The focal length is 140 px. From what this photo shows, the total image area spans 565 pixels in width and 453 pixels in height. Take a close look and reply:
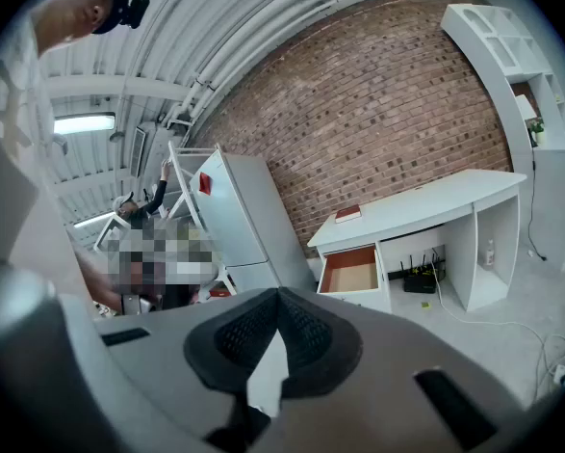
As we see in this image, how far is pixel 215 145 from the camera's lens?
62.39 inches

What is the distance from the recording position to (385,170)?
0.944 m

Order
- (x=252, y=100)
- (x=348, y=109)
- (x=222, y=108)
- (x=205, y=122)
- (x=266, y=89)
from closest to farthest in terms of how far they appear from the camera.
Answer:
1. (x=348, y=109)
2. (x=266, y=89)
3. (x=252, y=100)
4. (x=222, y=108)
5. (x=205, y=122)

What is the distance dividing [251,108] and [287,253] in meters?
1.563

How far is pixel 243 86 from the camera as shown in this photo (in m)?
1.223

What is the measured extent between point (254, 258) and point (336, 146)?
1.109m

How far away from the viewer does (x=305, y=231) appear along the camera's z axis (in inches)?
58.00

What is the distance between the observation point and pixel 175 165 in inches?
43.90

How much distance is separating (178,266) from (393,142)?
1.370 meters

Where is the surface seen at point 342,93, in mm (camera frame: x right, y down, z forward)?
(492, -1079, 870)

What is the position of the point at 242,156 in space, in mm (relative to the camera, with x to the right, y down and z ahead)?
(-330, -568, 1088)

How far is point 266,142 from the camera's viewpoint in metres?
1.354

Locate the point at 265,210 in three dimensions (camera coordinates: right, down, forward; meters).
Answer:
(-0.139, -0.127, 1.154)

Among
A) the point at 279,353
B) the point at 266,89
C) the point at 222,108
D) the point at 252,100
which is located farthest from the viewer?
the point at 222,108

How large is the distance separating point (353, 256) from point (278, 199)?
86.6 centimetres

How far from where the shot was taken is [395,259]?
1036 millimetres

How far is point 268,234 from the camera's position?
3.625 feet

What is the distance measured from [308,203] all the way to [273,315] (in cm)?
131.7

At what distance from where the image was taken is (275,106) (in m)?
1.168

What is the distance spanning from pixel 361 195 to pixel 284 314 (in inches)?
48.88

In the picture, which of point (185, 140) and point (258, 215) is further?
point (185, 140)

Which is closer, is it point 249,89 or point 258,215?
point 258,215

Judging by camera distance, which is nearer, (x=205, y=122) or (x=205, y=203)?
(x=205, y=203)
